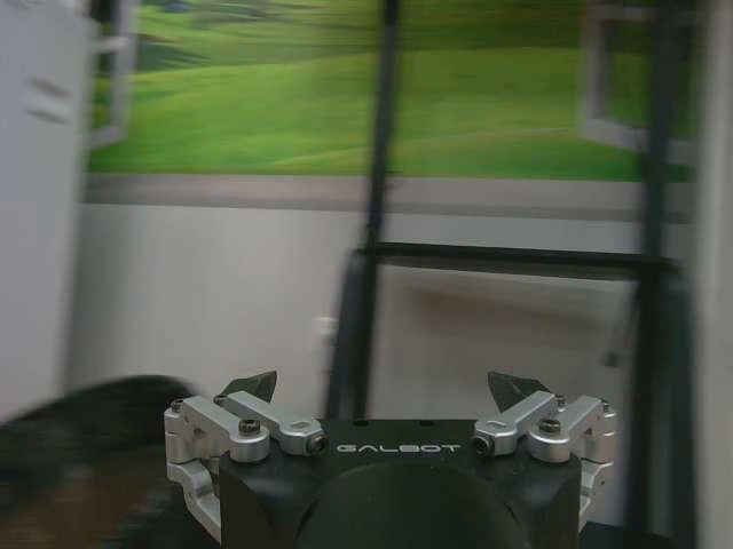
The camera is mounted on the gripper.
### What is the depth value of point (472, 257)?
Looking through the camera, point (472, 257) is about 712 millimetres away.

### What is the depth value of point (462, 233)?
Looking through the camera, point (462, 233) is about 1013 millimetres away.

### What is the depth value of point (606, 150)?
Looking through the camera, point (606, 150) is about 948 millimetres away.

### What is the depth value of point (167, 100)?
Looking through the camera, point (167, 100) is about 1209 millimetres away.

